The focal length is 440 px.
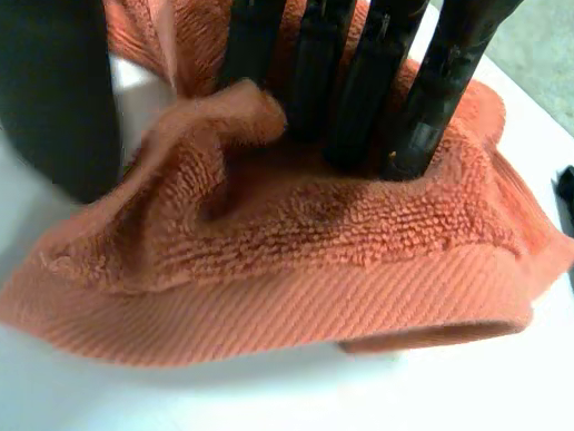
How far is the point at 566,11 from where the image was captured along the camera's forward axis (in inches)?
22.70

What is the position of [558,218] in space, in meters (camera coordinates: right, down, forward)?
(0.210, 0.002, 0.349)

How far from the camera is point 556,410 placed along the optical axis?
199mm

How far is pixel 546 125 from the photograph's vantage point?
57.4 centimetres

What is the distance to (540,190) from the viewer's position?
0.366 meters

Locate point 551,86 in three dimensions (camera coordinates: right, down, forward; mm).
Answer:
(369, -181, 623)

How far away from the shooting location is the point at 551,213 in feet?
1.151

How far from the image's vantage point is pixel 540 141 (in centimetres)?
48.4

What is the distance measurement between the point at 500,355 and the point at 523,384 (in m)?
0.014

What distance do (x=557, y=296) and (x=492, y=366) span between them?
0.331 feet

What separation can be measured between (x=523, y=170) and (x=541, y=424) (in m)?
0.241

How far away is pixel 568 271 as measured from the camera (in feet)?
0.948

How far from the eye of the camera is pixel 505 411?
180 mm

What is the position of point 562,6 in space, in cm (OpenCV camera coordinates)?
(35.8, -27.3, 57.6)

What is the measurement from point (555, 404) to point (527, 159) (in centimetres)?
26.1

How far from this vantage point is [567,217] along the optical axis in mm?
356
